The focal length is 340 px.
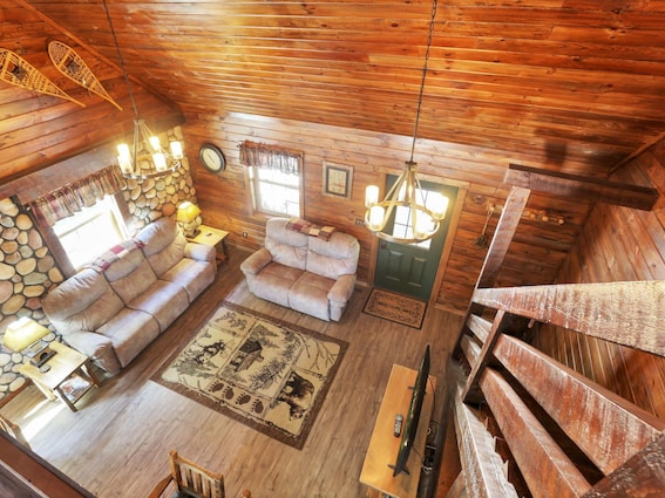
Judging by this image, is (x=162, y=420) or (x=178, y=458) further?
(x=162, y=420)

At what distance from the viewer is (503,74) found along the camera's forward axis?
7.77 feet

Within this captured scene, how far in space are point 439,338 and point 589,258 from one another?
6.44ft

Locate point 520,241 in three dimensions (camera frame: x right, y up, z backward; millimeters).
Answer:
(2150, 81, -3971)

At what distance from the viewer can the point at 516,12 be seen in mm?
1825

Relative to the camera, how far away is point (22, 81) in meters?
3.07

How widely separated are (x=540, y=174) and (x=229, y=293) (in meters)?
4.18

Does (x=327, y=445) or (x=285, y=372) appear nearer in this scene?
(x=327, y=445)

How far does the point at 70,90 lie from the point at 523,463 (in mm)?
4770

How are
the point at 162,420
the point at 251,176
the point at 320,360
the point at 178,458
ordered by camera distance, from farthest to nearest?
the point at 251,176
the point at 320,360
the point at 162,420
the point at 178,458

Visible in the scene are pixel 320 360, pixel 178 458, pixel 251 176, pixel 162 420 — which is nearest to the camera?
pixel 178 458

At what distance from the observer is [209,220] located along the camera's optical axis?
5985 mm

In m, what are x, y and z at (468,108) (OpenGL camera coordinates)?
(1.15, 1.20, -2.93)

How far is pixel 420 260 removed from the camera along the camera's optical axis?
4.72 meters

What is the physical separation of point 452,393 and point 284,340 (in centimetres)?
205

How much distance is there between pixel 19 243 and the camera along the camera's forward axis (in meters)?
3.37

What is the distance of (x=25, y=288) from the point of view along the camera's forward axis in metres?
3.48

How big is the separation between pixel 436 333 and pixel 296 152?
9.94 feet

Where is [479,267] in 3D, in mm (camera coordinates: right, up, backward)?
(1838, -236, -4339)

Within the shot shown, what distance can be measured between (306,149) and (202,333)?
2768mm

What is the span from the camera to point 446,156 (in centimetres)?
385

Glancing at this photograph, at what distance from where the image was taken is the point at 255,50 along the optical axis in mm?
2863

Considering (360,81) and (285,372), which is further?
(285,372)
